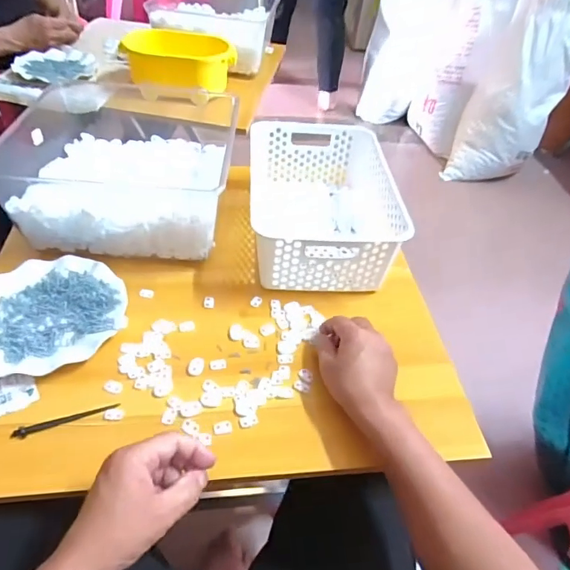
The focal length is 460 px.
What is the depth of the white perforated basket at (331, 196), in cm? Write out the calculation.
Endpoints: (331, 123), (332, 292)
Actual span ≈ 26.1 cm
Span in the image = √((332 - 331)² + (292 - 123)²) = 169 px
Depth = focal length · actual span / span in the image = 460 · 26.1 / 169 = 71.0 cm
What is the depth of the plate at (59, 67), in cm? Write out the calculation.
Endpoints: (12, 72), (96, 60)
Actual span ≈ 20.3 cm
Span in the image = √((96 - 12)² + (72 - 60)²) = 85 px
Depth = focal length · actual span / span in the image = 460 · 20.3 / 85 = 109.9 cm
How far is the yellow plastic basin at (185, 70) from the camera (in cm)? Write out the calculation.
Endpoints: (119, 46), (237, 58)
Actual span ≈ 26.8 cm
Span in the image = √((237 - 119)² + (58 - 46)²) = 119 px
Depth = focal length · actual span / span in the image = 460 · 26.8 / 119 = 103.6 cm
